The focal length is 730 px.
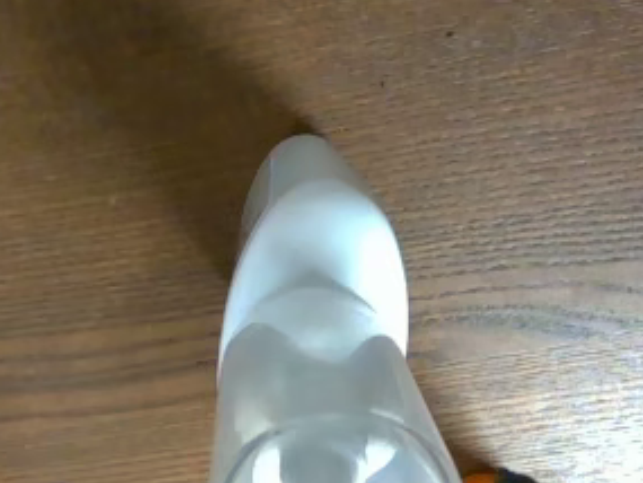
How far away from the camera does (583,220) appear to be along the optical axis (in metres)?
0.223

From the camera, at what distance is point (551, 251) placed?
22.5 cm

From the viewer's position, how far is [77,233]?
0.214 metres

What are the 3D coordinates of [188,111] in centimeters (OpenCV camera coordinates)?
(-3.8, -3.7, 20.8)

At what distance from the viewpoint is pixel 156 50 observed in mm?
204

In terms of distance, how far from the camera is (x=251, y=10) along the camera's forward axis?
0.667 ft

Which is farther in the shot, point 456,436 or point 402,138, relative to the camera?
point 456,436

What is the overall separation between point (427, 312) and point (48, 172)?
0.397ft

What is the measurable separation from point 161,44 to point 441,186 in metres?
0.090

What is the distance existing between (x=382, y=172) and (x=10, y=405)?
0.138 meters

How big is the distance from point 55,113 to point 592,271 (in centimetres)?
16.5

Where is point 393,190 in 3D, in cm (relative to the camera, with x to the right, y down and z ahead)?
(2.0, -1.5, 21.8)

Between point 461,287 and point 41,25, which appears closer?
point 41,25

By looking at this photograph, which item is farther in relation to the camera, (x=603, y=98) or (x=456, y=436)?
(x=456, y=436)

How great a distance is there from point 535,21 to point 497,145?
0.035m

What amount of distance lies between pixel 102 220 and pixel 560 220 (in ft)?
0.444

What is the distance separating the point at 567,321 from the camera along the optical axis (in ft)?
0.757

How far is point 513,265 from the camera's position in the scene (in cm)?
22.6

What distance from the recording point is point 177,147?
0.210m

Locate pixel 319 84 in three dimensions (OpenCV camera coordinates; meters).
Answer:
(-0.001, -0.044, 0.209)

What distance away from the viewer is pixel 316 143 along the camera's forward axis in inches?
8.04
